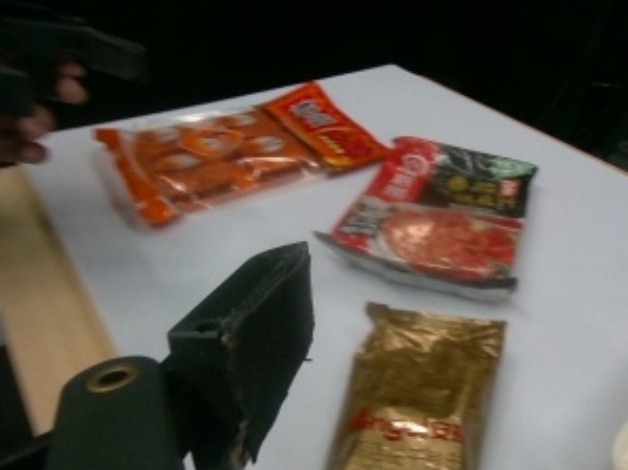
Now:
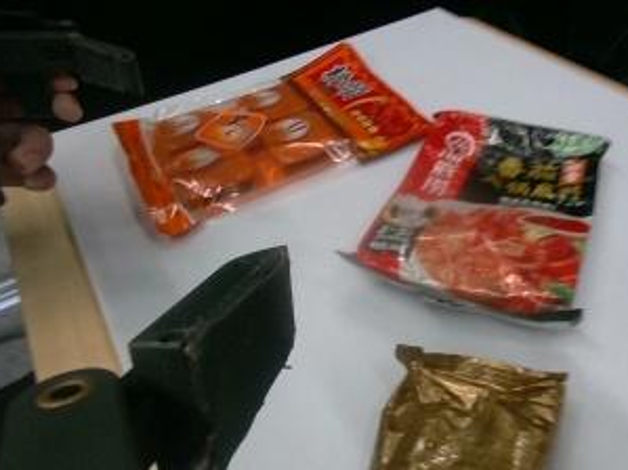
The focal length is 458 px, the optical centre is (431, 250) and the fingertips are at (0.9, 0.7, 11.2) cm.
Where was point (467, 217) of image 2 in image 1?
[423, 213]
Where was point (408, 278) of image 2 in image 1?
[375, 254]
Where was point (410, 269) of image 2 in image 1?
[377, 248]
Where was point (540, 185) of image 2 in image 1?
[482, 196]
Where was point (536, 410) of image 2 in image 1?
[483, 348]
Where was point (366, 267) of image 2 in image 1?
[339, 246]
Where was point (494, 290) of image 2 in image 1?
[446, 264]
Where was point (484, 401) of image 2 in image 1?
[440, 344]
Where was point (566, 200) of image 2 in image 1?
[503, 207]
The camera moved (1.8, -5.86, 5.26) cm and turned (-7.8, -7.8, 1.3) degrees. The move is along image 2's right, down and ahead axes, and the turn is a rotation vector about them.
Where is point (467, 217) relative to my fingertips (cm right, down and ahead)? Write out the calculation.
In image 1: (423, 213)
Lens distortion: small
Without the rotation = (423, 213) rotated by (7.8, 7.8, -1.3) degrees = (485, 148)
Parallax in y = 148 - 217 = -69 px
Pixels from centre = 148 - 250 = -102 px
Depth = (focal length * move down - pixels from centre * move ahead) / parallax = (458 * (-5.86) - (-102) * 5.26) / (-69) = (-2683.88 - (-536.52)) / (-69) = -2147.36 / (-69) = 31.1 cm
Right of the camera = (x - centre x) * depth / focal length = (467 - 431) * 31.1 / 458 = 2.4 cm
Down from the camera = (y - centre y) * depth / focal length = (217 - 250) * 31.1 / 458 = -2.2 cm
From the fingertips = (right, down, depth) - fingertips = (2.4, -2.2, 31.1) - (0.9, 0.7, 11.2) = (1.5, -2.9, 19.9) cm
Between the fingers? no
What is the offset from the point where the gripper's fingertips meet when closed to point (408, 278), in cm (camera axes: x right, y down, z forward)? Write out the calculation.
In image 1: (375, 254)
Lens distortion: small
Without the rotation = (375, 254) rotated by (7.8, 7.8, -1.3) degrees = (437, 192)
Parallax in y = 192 - 278 = -86 px
Pixels from centre = 192 - 250 = -58 px
Depth = (focal length * move down - pixels from centre * move ahead) / parallax = (458 * (-5.86) - (-58) * 5.26) / (-86) = (-2683.88 - (-305.08)) / (-86) = -2378.8 / (-86) = 27.7 cm
Right of the camera = (x - centre x) * depth / focal length = (408 - 431) * 27.7 / 458 = -1.4 cm
Down from the camera = (y - centre y) * depth / focal length = (278 - 250) * 27.7 / 458 = 1.7 cm
From the fingertips = (right, down, depth) - fingertips = (-1.4, 1.7, 27.7) - (0.9, 0.7, 11.2) = (-2.3, 1.0, 16.5) cm
Between the fingers? no
